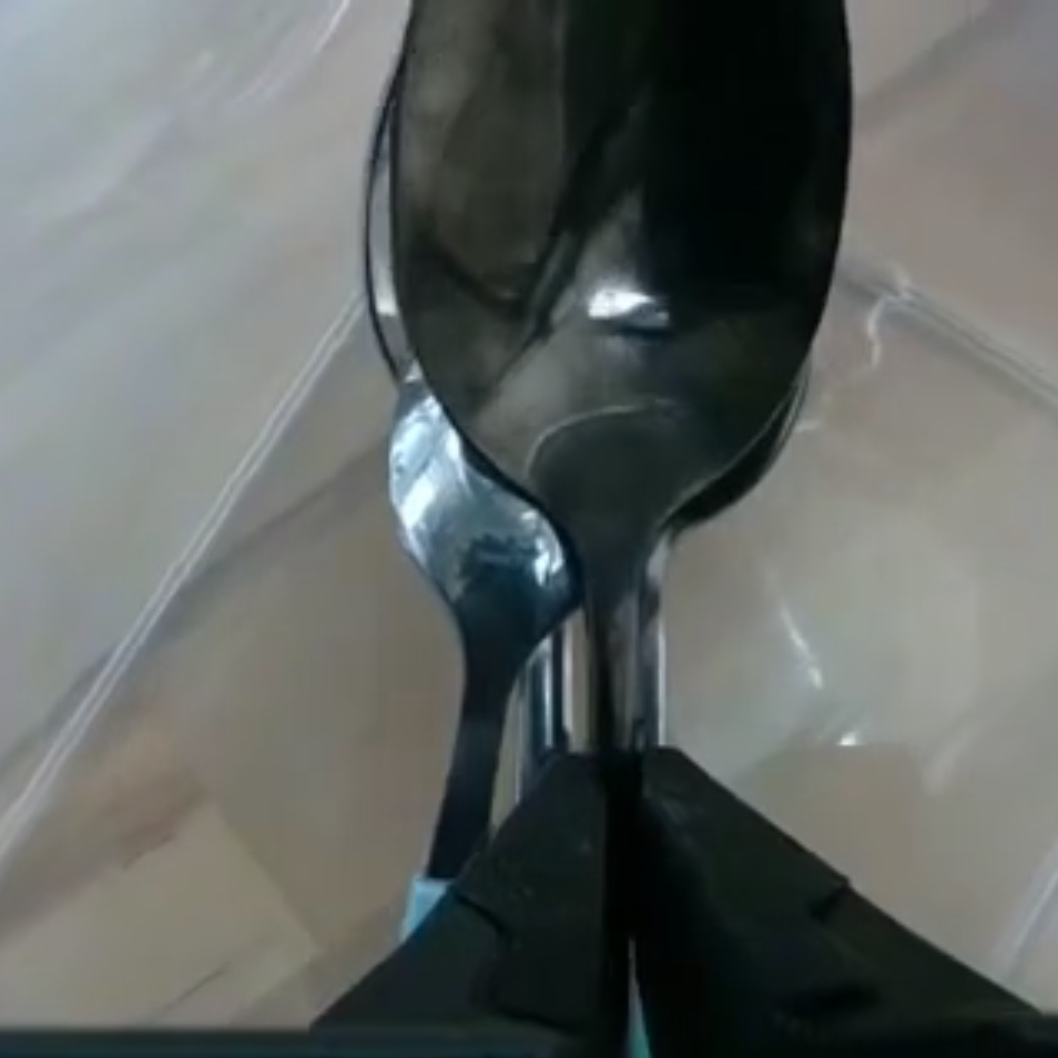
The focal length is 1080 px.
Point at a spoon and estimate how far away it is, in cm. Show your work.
Pixel: (623, 131)
Edges: (427, 374), (796, 374)
Span in pixels = 796 − 427 = 369 px
Real span ≈ 3.5 cm
Depth = focal length × real span ÷ span in pixels = 1080 × 3.5 ÷ 369 = 10.2 cm
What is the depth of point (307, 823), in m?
0.140
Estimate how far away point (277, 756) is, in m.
0.140
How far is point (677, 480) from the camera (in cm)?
10.3
